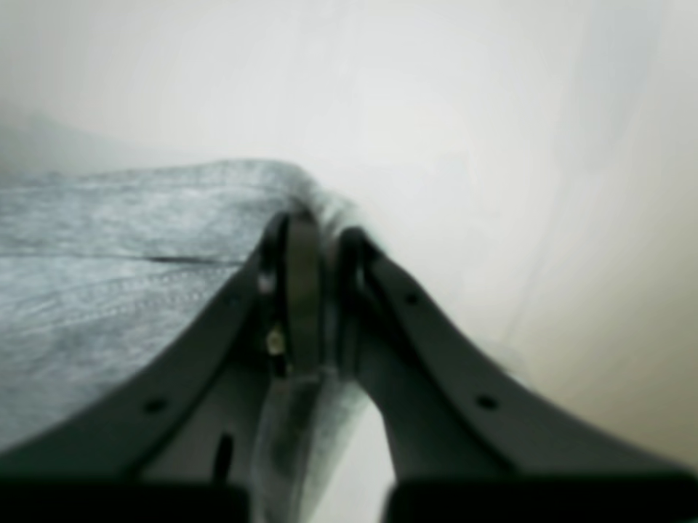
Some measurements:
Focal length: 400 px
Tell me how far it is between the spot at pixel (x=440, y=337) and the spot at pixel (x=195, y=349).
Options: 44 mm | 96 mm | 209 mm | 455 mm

44 mm

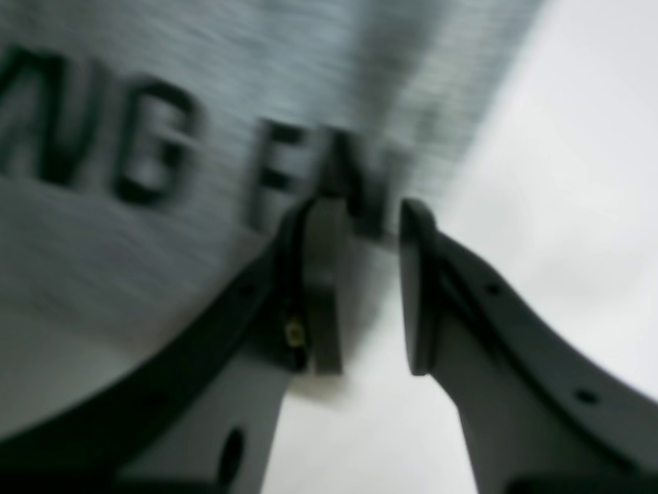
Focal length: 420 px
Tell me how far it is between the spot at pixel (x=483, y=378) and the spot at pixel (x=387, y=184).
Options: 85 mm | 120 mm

85 mm

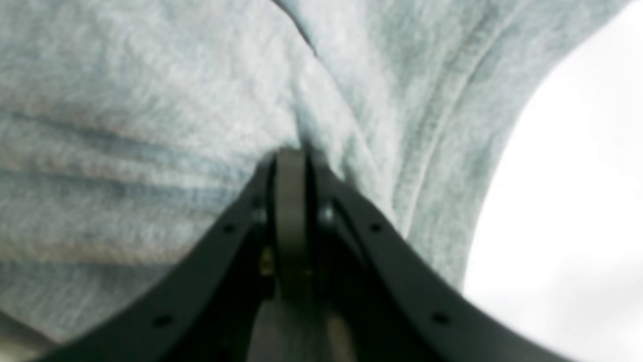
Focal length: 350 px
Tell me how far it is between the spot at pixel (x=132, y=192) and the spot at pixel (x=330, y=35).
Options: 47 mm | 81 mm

81 mm

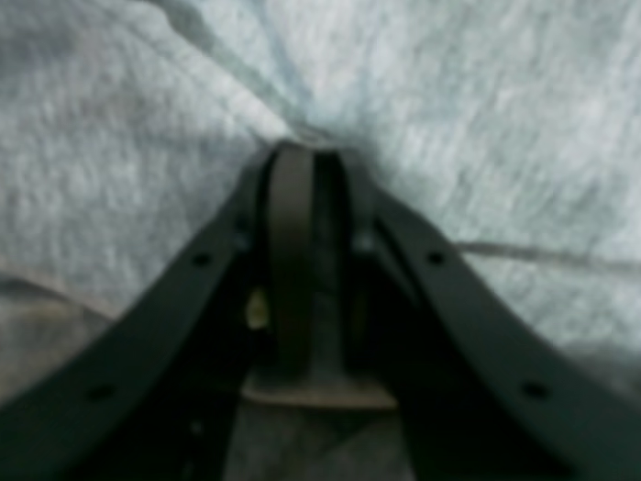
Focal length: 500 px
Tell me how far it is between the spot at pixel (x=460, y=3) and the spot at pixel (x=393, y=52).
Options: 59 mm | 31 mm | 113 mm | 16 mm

16 mm

